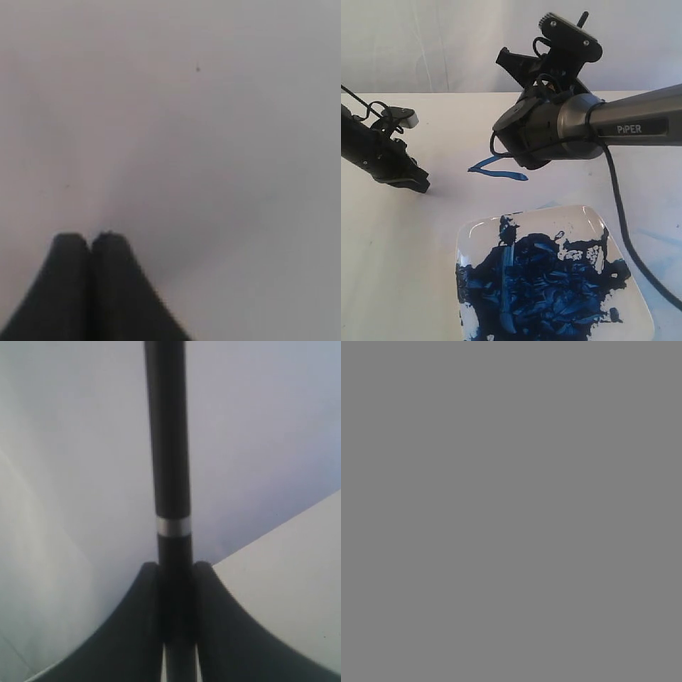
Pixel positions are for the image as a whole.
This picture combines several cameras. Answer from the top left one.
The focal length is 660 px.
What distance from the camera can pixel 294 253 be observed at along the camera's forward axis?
0.523 feet

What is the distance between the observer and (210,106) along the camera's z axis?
0.152 metres

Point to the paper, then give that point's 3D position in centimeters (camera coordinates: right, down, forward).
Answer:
[55,29], at (-2.4, -3.0, 13.7)

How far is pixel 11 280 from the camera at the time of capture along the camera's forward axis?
0.131 m

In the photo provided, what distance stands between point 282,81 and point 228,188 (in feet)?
0.097

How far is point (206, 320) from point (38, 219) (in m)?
0.043

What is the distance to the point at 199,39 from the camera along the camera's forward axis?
0.152 meters

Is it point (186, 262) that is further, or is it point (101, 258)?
point (186, 262)

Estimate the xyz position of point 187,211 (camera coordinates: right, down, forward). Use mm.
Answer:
(4, 9, 149)

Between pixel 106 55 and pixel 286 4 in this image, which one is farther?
pixel 286 4

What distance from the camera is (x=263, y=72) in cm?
15.9

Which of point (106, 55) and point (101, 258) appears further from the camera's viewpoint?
point (106, 55)

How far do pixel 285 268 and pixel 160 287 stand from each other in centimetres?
3.1

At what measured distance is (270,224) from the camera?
157 mm

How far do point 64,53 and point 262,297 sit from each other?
2.75 inches

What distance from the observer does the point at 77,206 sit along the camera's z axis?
0.452 feet

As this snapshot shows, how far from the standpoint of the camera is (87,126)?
0.140 m

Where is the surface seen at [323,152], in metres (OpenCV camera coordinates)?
(0.036, -0.005, 0.164)
